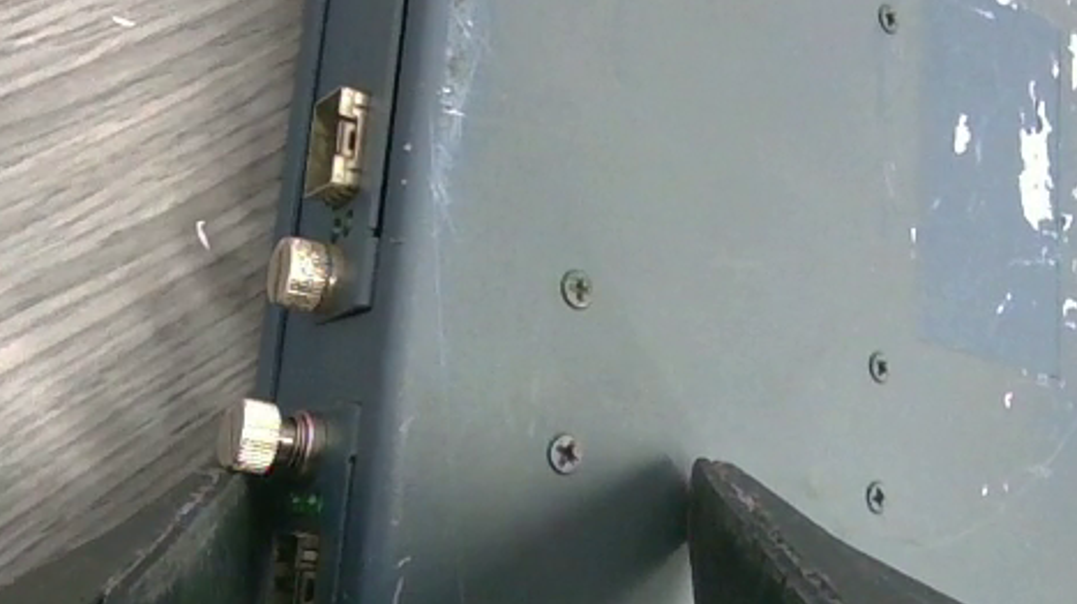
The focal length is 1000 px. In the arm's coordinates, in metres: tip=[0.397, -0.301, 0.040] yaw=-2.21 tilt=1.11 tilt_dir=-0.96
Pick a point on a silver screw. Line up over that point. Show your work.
Silver screw: at (561, 453)
Going straight down, the gripper lands at: (474, 480)
Offset right in the image: about 0.007 m
Offset up in the image: about 0.004 m
Image right, in the arm's axes = (cos(yaw), sin(yaw)) = (cos(-2.21), sin(-2.21)) = (-0.597, -0.803)
Image up, in the arm's axes = (-sin(yaw), cos(yaw)) = (0.803, -0.597)
Move = offset right * image right + offset up * image up = 0.007 * (-0.597, -0.803) + 0.004 * (0.803, -0.597) = (-0.001, -0.008) m
Target = tip + move = (0.397, -0.301) + (-0.001, -0.008) = (0.396, -0.309) m
Distance to move = sqrt((-0.001)^2 + (-0.008)^2) = 0.008 m
Lined up already (within 0.02 m)? 0.008 < 0.02, so yes
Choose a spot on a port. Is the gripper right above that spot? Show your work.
Port: at (298, 545)
Going straight down, the gripper lands at: (474, 480)
Offset right in the image: about -0.027 m
Offset up in the image: about -0.009 m
Image right, in the arm's axes = (cos(yaw), sin(yaw)) = (cos(-2.21), sin(-2.21)) = (-0.597, -0.803)
Image up, in the arm's axes = (-sin(yaw), cos(yaw)) = (0.803, -0.597)
Move = offset right * image right + offset up * image up = -0.027 * (-0.597, -0.803) + (-0.009) * (0.803, -0.597) = (0.009, 0.027) m
Target = tip + move = (0.397, -0.301) + (0.009, 0.027) = (0.406, -0.274) m
Distance to move = sqrt(0.009^2 + 0.027^2) = 0.028 m
Lined up (within 0.02 m)? 0.028 >= 0.02, so no
